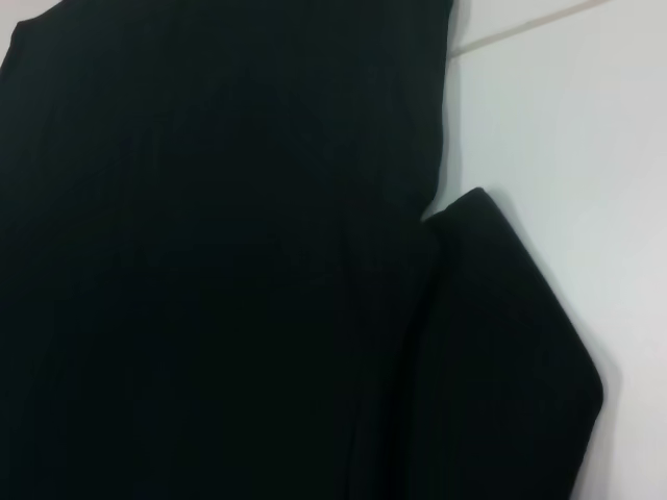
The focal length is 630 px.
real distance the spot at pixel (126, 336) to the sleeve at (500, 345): 0.229m.
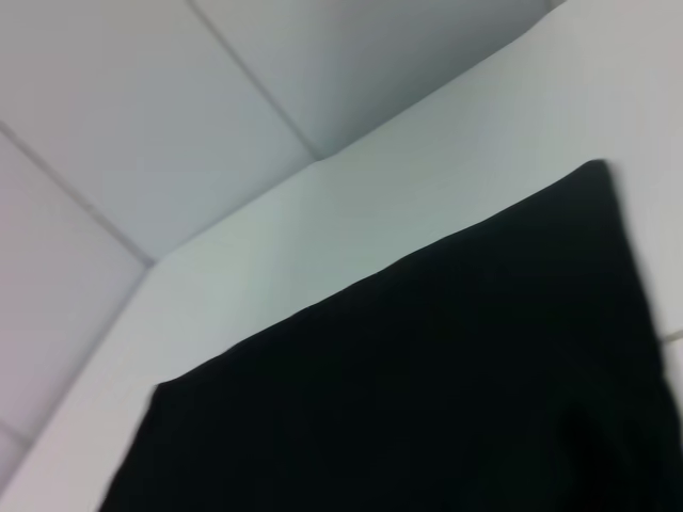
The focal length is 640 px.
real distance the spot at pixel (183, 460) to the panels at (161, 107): 0.597m.
